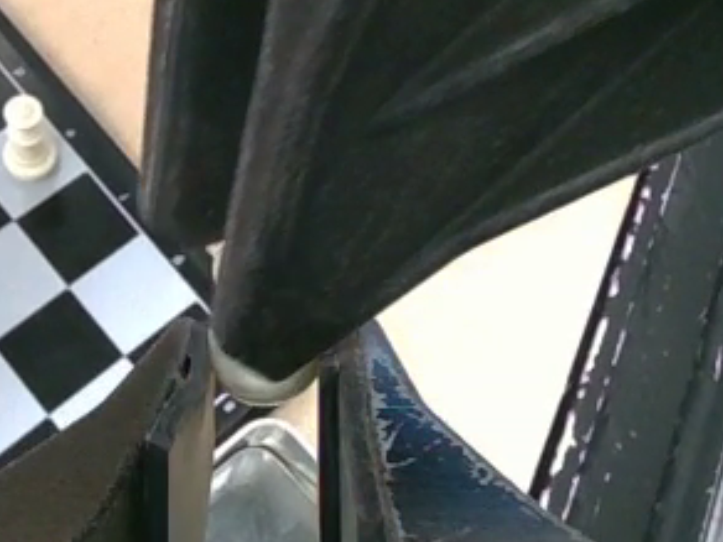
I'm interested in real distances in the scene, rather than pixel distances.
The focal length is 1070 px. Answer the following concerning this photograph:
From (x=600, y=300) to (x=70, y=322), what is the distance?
0.203 metres

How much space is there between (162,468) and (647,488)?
1.102ft

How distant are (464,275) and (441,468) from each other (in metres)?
0.328

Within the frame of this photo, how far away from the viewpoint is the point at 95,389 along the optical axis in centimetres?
36.0

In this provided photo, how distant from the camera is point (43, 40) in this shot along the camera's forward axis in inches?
16.30

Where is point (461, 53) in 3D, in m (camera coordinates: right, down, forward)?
(0.010, -0.021, 0.101)

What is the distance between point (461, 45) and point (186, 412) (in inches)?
1.78

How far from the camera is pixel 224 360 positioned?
123 mm

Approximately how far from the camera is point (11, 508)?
3.28 inches

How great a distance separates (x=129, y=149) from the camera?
1.333 ft

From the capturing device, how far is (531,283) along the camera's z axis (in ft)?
1.387

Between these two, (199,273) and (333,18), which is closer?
(333,18)

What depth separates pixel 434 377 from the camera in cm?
40.2

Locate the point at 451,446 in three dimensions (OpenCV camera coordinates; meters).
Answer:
(0.008, 0.016, 0.098)

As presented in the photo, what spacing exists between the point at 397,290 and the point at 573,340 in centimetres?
30.7

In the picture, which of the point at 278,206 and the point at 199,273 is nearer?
the point at 278,206

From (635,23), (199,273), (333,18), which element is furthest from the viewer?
(199,273)

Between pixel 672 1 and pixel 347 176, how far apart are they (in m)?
0.039

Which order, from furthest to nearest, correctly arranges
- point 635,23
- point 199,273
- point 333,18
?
point 199,273 → point 635,23 → point 333,18

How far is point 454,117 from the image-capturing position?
10.8 cm

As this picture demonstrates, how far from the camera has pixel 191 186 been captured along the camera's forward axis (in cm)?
13.2

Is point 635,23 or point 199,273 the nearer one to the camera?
point 635,23

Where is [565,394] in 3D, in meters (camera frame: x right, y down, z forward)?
(0.077, 0.046, 0.410)
